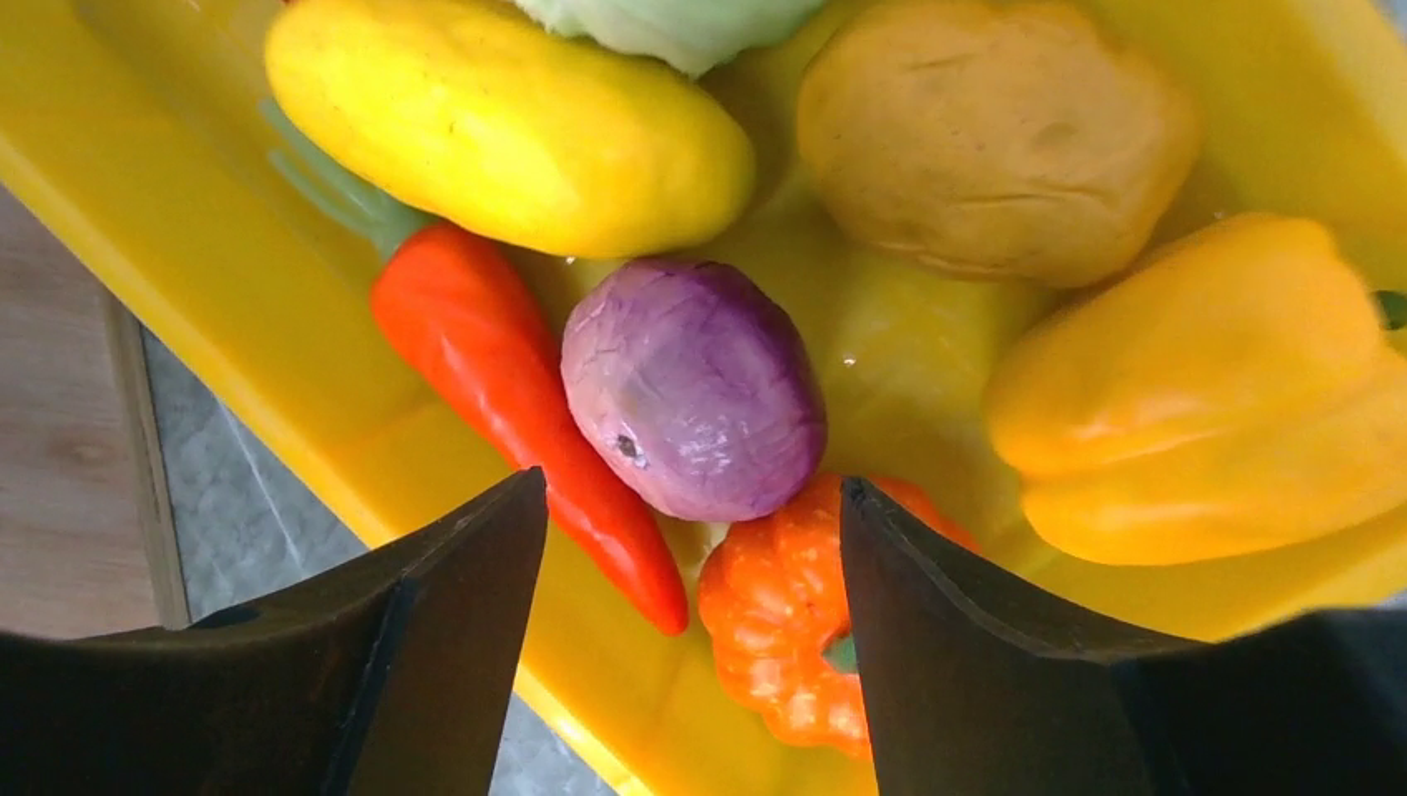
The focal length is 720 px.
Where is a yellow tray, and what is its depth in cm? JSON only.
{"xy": [133, 133], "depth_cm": 21.3}
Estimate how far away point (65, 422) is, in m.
0.270
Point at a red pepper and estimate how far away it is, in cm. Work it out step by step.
Pixel: (457, 310)
Edges: (439, 394), (541, 317)
Size in pixels = sqrt((541 - 439)**2 + (394 - 317)**2) = 128 px
Physical size ~ 3.6 cm
Depth = focal length * physical size / size in pixels = 720 * 3.6 / 128 = 20.2 cm
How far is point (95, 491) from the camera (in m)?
0.277
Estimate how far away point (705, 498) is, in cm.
17.8
